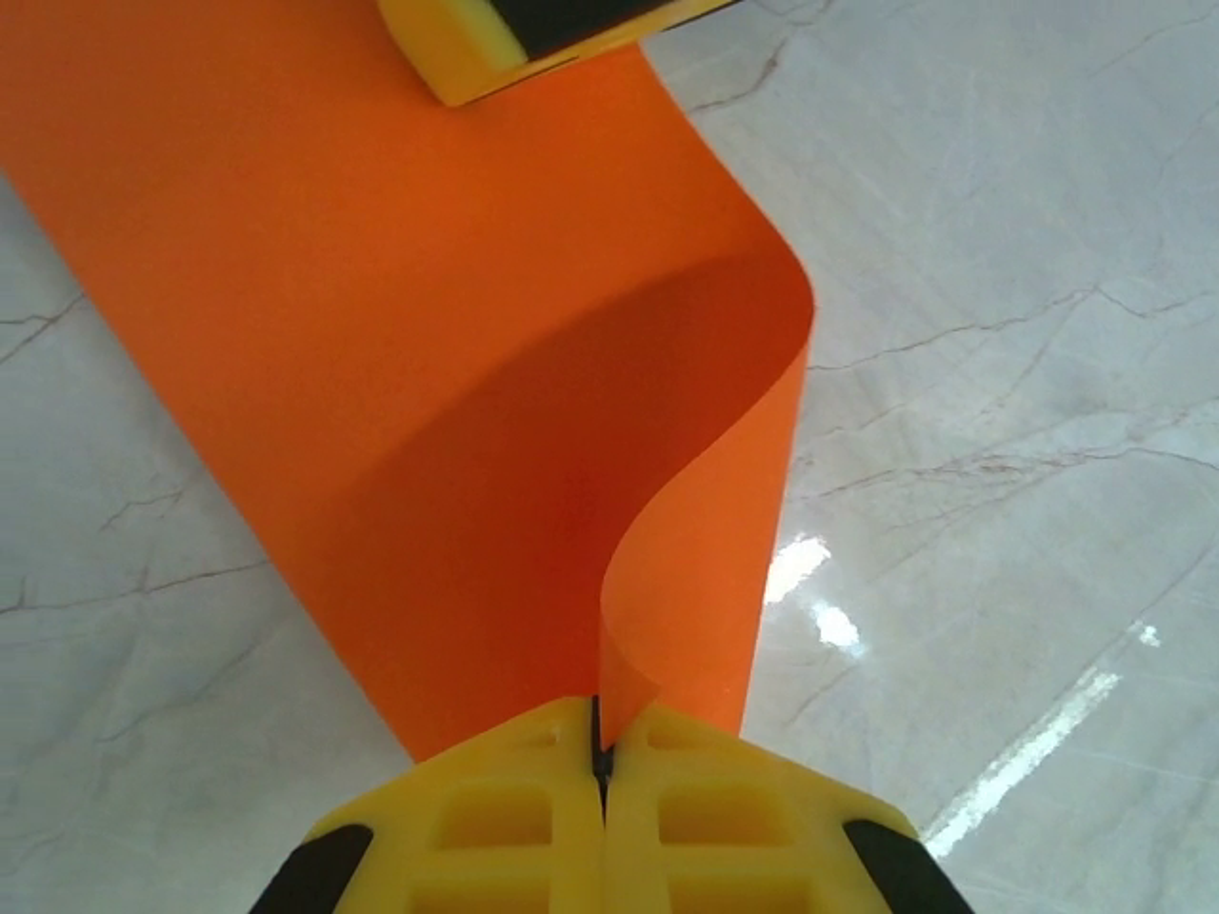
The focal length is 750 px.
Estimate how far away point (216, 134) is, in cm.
10.9
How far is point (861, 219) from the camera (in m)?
0.145
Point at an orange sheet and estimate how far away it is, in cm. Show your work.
Location: (477, 351)
Endpoints: (213, 470), (696, 137)
Apparent size = sqrt((696 - 213)^2 + (470 - 137)^2) = 587 px
Actual size ≈ 9.8 cm
Depth = focal length * actual size / apparent size = 750 * 9.8 / 587 = 12.5 cm
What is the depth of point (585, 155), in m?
0.127
